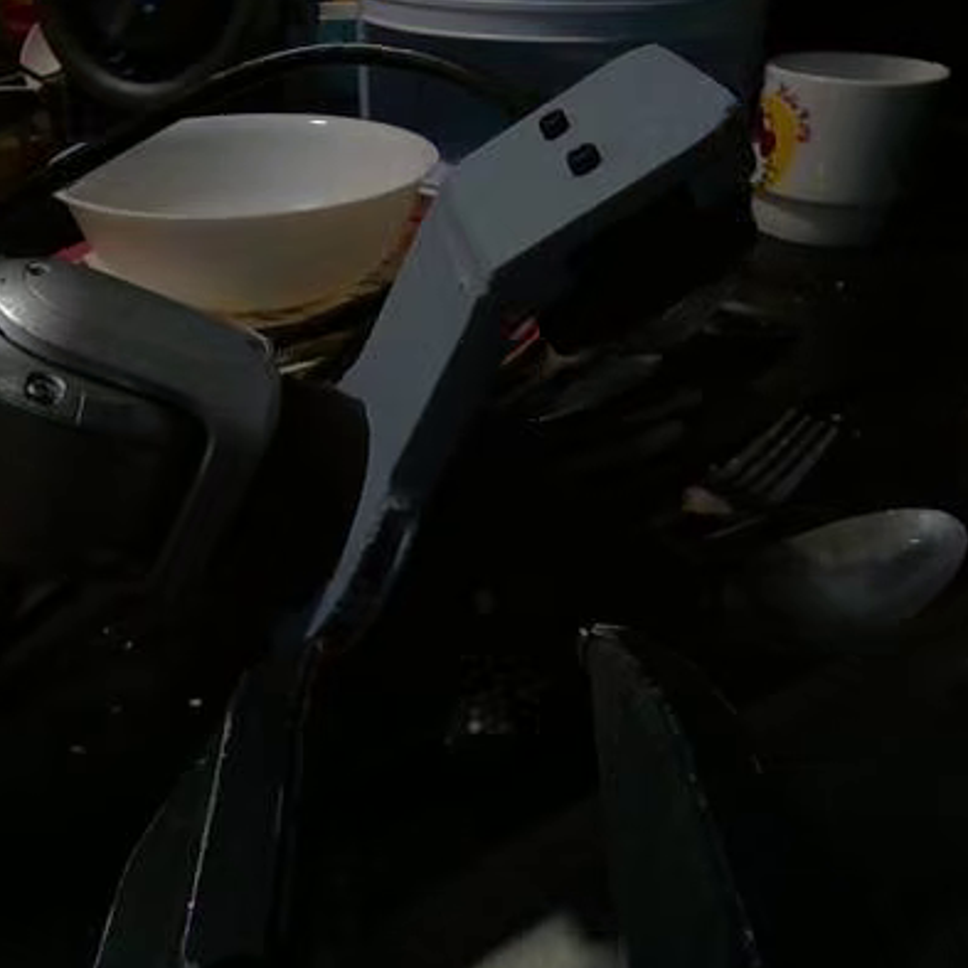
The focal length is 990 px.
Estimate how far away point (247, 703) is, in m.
0.09
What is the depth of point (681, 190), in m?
0.16
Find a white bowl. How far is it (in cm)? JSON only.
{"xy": [203, 230], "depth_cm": 35.6}
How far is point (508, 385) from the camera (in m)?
0.35
